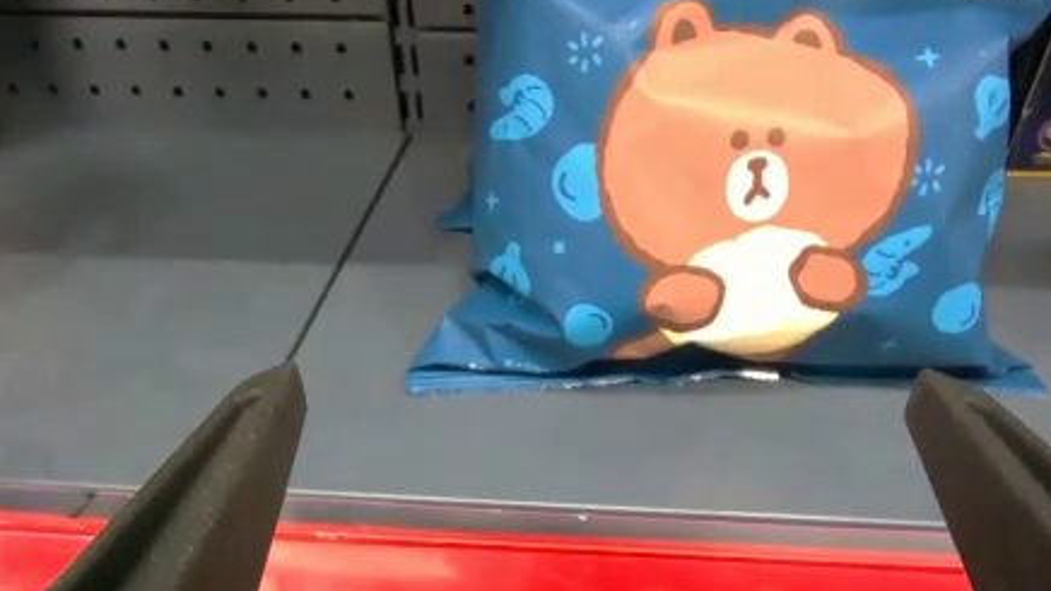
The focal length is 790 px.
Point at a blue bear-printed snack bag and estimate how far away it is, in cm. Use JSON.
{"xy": [738, 189], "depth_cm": 24.2}
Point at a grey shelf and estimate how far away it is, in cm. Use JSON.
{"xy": [102, 346], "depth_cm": 29.0}
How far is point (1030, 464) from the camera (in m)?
0.10
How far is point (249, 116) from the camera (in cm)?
45.5
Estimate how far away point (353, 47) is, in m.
0.43
